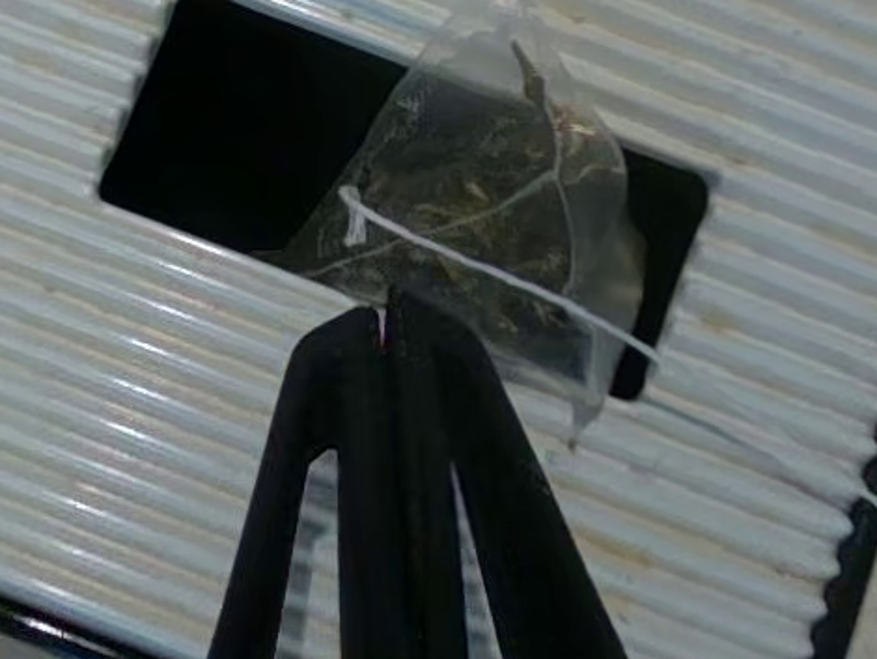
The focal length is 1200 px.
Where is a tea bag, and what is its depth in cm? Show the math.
Pixel: (478, 213)
Edges: (374, 118), (639, 299)
Span in the image = √((639 − 374)² + (299 − 118)²) = 321 px
Real span ≈ 3.8 cm
Depth = focal length × real span / span in the image = 1200 × 3.8 / 321 = 14.2 cm
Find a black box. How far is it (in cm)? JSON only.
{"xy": [135, 327], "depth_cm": 13.8}
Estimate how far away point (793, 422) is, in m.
0.136
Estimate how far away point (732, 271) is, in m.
0.139
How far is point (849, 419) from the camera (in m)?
0.138
